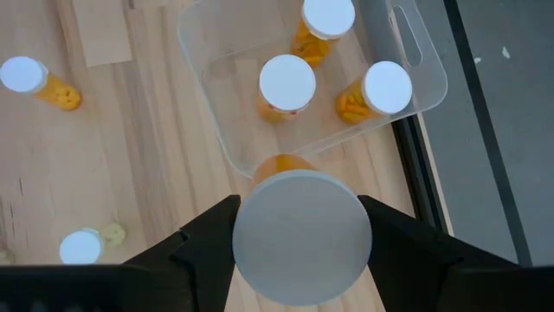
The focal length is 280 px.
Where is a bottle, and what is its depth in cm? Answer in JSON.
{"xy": [28, 79], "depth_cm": 19.8}
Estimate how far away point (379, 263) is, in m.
0.088
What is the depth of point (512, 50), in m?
1.409
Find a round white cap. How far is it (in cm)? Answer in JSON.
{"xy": [303, 230], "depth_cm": 8.5}
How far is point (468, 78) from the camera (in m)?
1.353
